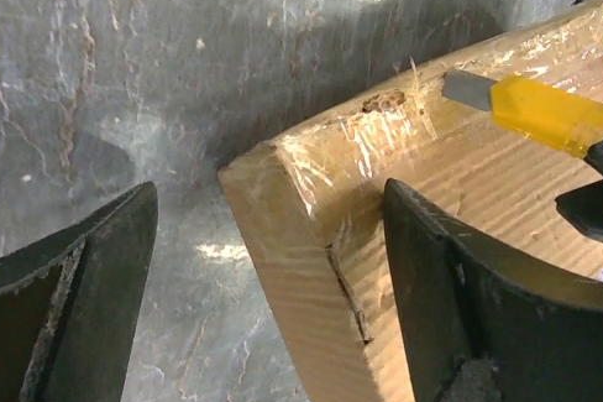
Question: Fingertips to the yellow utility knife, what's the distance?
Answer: about 0.087 metres

